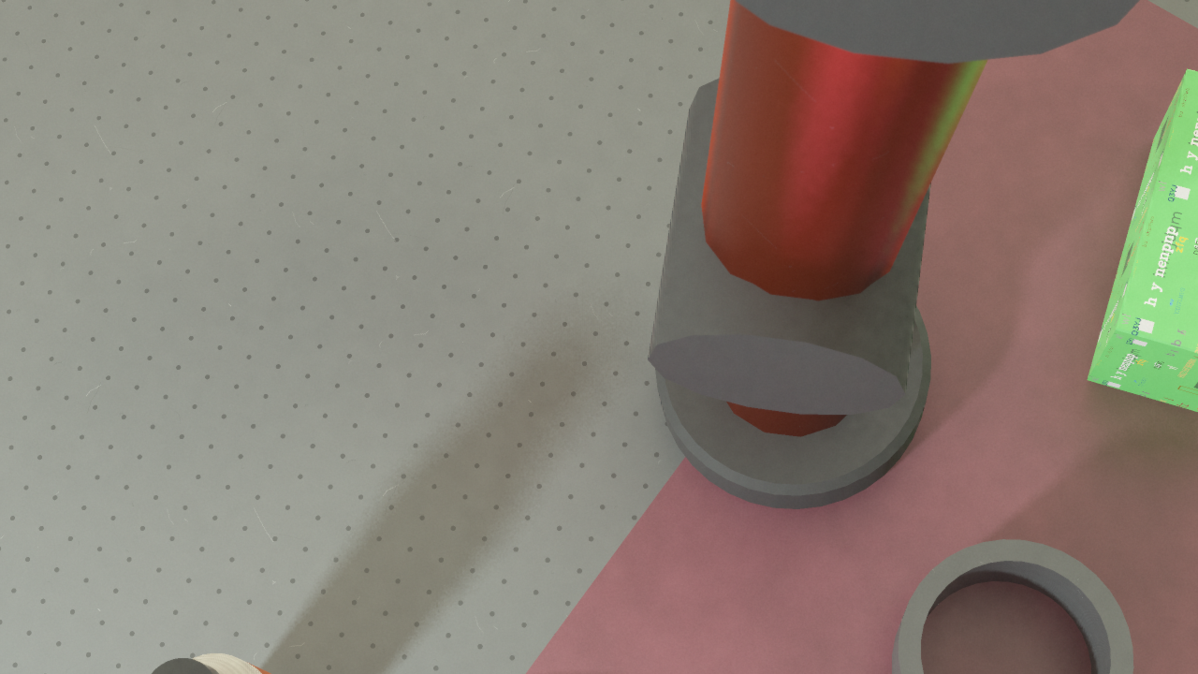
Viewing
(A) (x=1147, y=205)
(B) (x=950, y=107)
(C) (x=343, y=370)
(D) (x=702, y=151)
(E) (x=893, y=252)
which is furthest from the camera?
(C) (x=343, y=370)

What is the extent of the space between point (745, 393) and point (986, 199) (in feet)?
0.748

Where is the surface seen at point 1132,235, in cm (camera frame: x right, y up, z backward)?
(23.8, 4.5, -79.8)

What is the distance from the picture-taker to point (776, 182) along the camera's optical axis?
1.703 feet

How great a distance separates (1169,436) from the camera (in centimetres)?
79.6

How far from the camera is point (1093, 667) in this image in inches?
30.02

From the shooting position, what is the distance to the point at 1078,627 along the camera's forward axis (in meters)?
0.773

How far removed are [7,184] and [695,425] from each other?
14.68 inches

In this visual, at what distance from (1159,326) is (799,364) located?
197 mm

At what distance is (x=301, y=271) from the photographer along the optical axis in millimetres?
862

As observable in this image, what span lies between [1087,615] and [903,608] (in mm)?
79

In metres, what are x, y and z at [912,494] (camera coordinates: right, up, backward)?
(0.140, -0.071, -0.799)

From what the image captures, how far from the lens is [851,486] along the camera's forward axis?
2.551 ft

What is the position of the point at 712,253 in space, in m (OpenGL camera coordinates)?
(0.039, 0.029, -0.619)

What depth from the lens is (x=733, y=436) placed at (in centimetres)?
78.0

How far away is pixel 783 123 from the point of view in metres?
0.482

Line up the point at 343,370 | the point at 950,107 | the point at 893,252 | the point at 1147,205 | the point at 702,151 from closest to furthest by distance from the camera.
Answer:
the point at 950,107
the point at 893,252
the point at 702,151
the point at 1147,205
the point at 343,370

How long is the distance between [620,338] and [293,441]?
16.1cm

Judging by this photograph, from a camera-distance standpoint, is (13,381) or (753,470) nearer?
(753,470)

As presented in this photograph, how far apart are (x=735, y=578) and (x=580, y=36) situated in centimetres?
28.0

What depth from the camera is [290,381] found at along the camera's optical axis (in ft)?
2.773

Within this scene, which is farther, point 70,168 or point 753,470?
point 70,168
